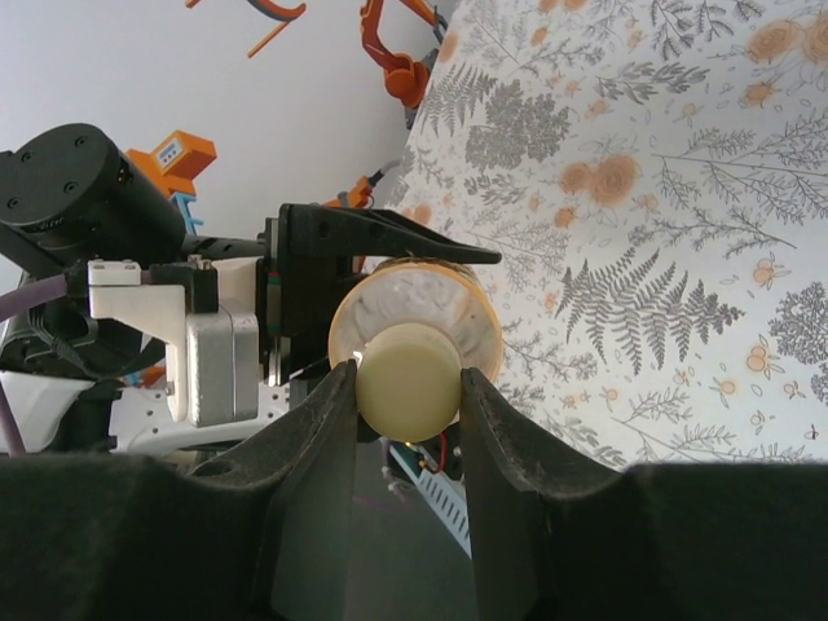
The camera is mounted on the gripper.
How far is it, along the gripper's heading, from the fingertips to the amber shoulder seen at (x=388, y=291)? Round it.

About 0.03 m

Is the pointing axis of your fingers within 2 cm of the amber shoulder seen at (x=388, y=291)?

Yep

